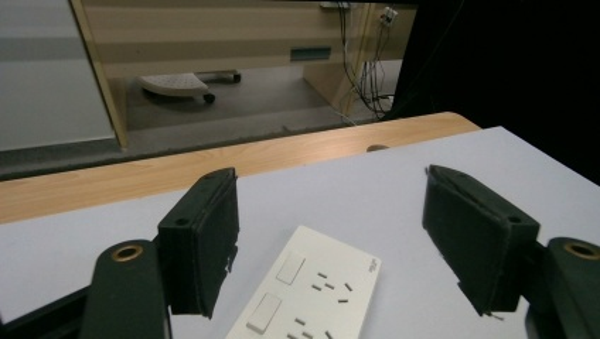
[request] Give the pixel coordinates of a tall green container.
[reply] This image doesn't seem to have a tall green container in it.
[request] Find any strip and give the pixel.
[reply] 312,290
